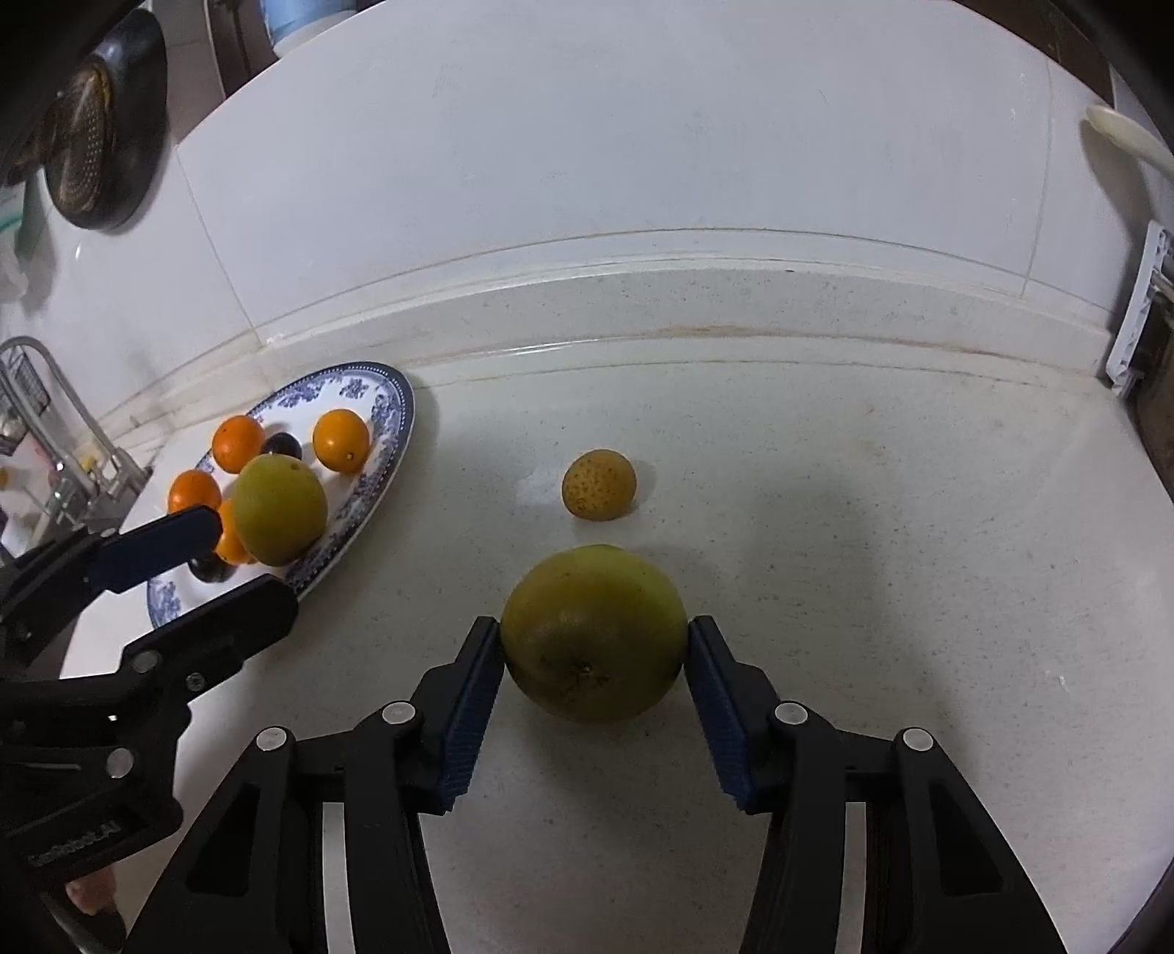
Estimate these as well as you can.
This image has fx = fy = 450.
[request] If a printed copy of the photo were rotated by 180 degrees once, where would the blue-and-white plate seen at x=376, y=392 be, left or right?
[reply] Right
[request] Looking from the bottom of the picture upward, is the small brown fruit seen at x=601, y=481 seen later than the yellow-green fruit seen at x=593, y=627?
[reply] Yes
